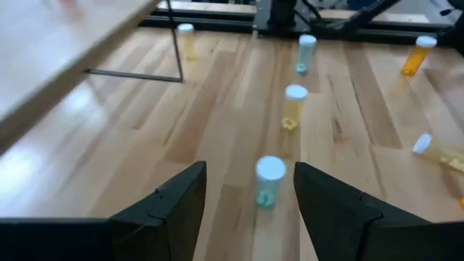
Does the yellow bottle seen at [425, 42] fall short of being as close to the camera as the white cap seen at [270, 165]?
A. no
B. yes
B.

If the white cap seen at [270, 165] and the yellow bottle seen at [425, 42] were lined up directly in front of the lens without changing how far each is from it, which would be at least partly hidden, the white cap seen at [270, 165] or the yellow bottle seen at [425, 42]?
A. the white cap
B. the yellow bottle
B.

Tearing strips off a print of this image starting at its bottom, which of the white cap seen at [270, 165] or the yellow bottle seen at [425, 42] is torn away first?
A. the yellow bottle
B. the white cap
B.

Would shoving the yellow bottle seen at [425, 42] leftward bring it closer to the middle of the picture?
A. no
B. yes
B.

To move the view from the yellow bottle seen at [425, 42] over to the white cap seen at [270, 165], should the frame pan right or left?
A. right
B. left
B.

